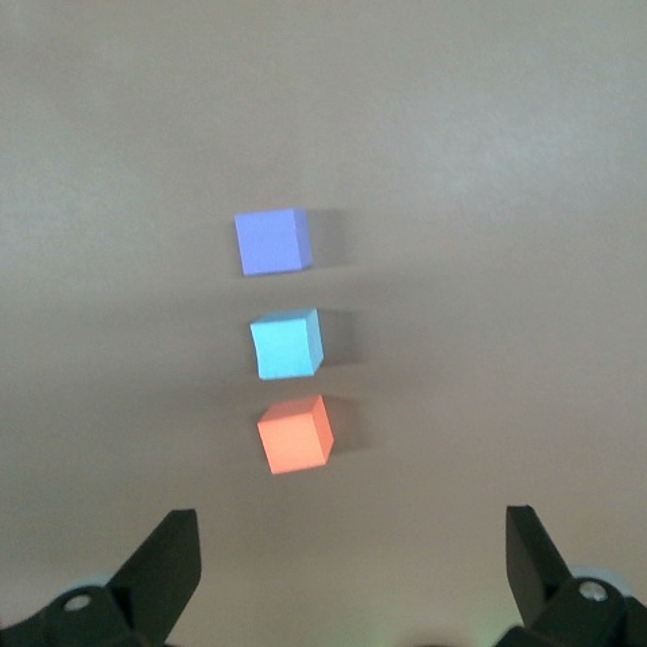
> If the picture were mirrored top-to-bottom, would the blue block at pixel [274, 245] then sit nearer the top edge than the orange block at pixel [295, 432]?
No.
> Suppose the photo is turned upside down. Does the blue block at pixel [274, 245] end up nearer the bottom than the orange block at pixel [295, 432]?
Yes.
